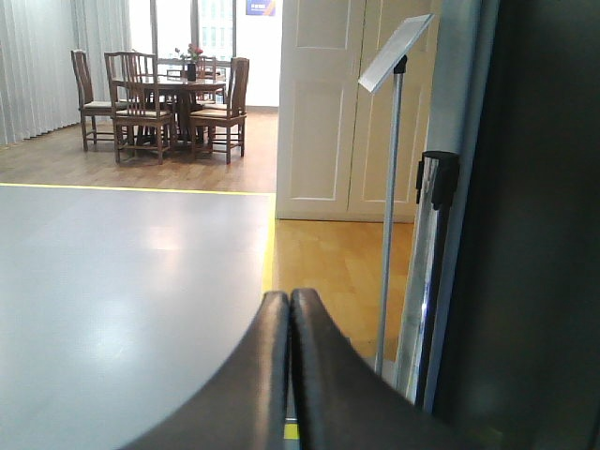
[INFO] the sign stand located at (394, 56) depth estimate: 107.8 centimetres
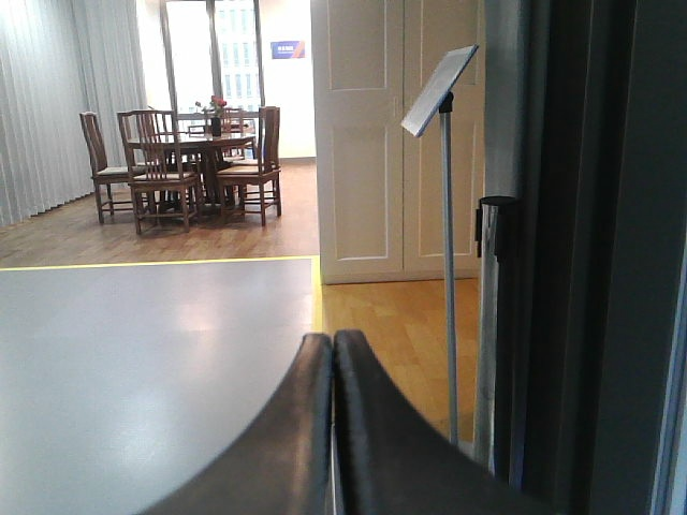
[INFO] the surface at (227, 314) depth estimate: 271.5 centimetres
